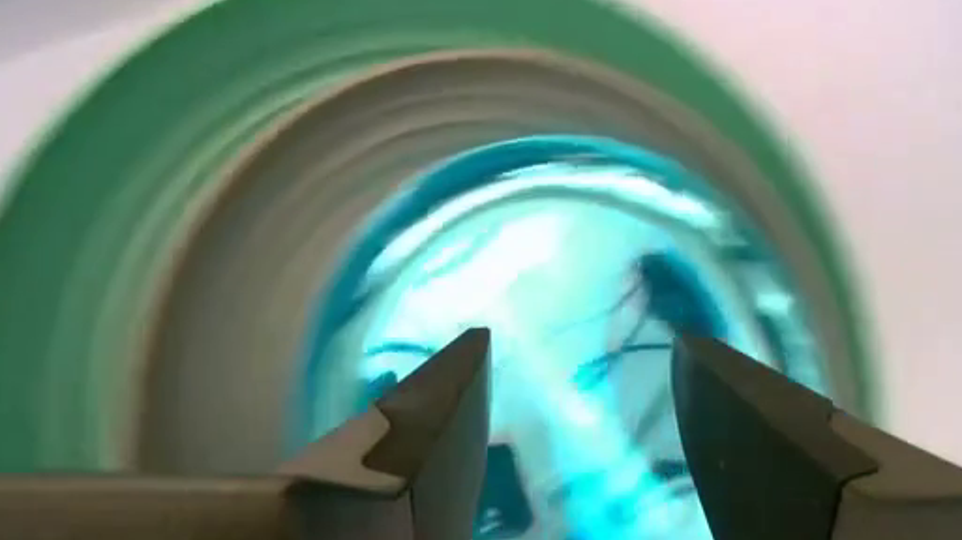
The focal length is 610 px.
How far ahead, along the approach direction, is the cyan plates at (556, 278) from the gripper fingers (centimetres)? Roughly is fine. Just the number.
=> 6
